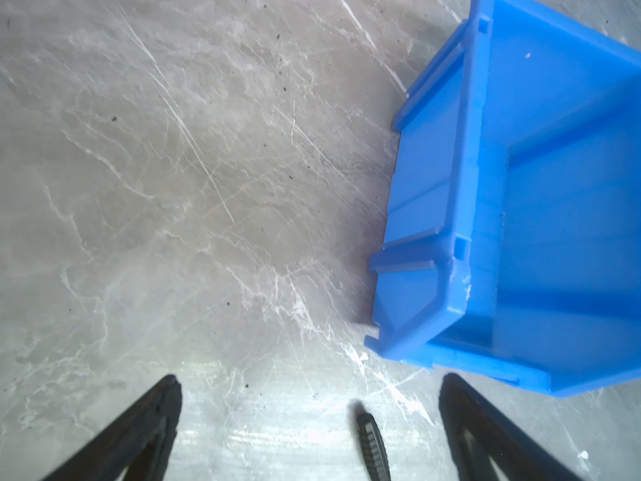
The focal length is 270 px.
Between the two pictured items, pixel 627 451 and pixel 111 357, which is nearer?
pixel 111 357

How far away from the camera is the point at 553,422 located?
0.275m

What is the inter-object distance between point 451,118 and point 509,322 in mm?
183

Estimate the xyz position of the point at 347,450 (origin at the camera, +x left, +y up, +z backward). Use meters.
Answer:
(-0.022, -0.162, -0.226)

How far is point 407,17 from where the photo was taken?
0.298 metres

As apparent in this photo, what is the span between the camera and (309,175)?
0.247 m

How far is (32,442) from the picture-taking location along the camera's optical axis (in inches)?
7.08

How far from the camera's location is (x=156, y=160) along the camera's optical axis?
220 mm

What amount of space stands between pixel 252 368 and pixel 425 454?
0.168m

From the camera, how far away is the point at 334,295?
238 mm

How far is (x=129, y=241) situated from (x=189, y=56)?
0.531ft

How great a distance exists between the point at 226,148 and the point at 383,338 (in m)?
0.194

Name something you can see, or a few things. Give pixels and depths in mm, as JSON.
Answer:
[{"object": "screwdriver", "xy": [372, 447], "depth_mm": 222}, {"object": "bin", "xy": [561, 209], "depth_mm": 231}]

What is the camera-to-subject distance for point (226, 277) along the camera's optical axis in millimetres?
221

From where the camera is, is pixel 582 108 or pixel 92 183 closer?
pixel 92 183

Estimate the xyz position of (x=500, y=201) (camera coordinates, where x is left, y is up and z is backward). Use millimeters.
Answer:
(-189, 38, -287)

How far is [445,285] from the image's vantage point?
143mm
